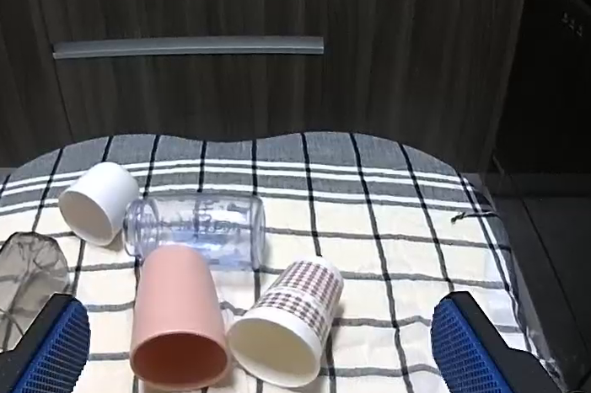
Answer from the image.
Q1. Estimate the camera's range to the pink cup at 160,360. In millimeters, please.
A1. The camera is 373 mm from the pink cup at 160,360.

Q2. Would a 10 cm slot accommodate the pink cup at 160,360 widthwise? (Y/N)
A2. Y

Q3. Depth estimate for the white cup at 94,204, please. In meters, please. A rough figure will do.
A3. The white cup at 94,204 sits about 0.47 m away.

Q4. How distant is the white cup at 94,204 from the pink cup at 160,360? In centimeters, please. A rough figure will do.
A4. Roughly 17 cm in a straight line.

